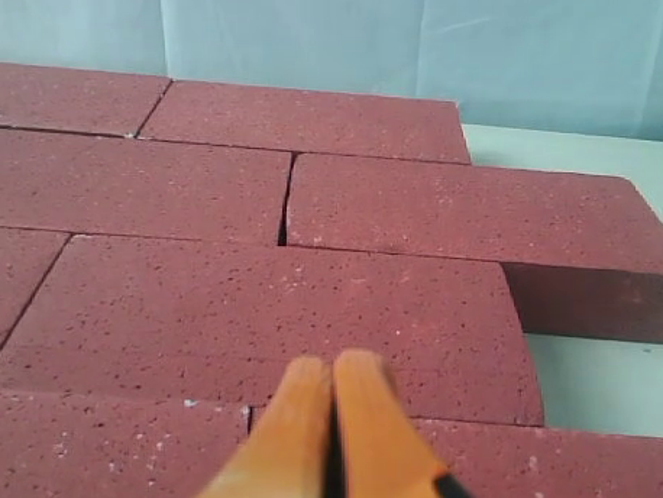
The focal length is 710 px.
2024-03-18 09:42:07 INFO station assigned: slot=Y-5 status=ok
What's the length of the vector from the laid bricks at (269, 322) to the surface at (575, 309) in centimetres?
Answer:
18.4 cm
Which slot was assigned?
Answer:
Y-5
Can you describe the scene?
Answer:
Rows of reddish, pitted blocks are laid side by side on a pale surface, with staggered joints and uneven ends on the right. A light bluish sheet hangs behind them. Two blurry orange-yellow gripper fingers reach in from the bottom.
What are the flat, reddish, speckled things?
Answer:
Red bricks or pavers.
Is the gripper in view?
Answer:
Yes, its two fingers are visible at the bottom of the photo.
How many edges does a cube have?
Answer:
A cube has 12 edges.
